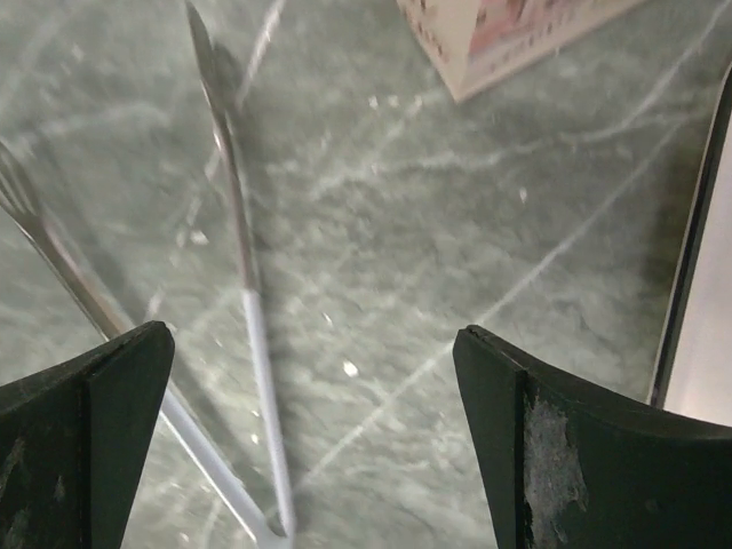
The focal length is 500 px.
<question>What's the depth of the surface at x=459, y=455 in this frame?</question>
<answer>~27.5 cm</answer>
<question>Give the depth of the surface at x=56, y=343 relative to the camera.</question>
<answer>~28.1 cm</answer>
<question>What is the distance between the surface at x=52, y=190 and the surface at x=459, y=455, measured point to point?</question>
<answer>~27.7 cm</answer>
<question>Given 10 cm, is the surface at x=403, y=113 nearer the camera than that? True or false?</question>
<answer>false</answer>
<question>Which is nearest the camera out of the surface at x=80, y=167 and the surface at x=129, y=487?</question>
<answer>the surface at x=129, y=487</answer>
